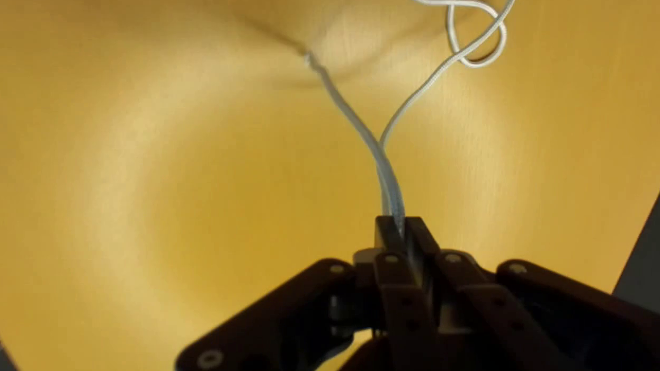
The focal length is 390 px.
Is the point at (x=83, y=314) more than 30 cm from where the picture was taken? Yep.
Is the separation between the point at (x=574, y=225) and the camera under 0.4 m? Nope.
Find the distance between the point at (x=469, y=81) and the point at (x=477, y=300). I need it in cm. I get 38.4 cm.
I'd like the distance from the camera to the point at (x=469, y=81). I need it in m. Maybe 0.433 m.
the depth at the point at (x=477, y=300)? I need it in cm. 9.8 cm.
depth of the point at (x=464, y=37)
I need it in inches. I'd estimate 16.1 in.
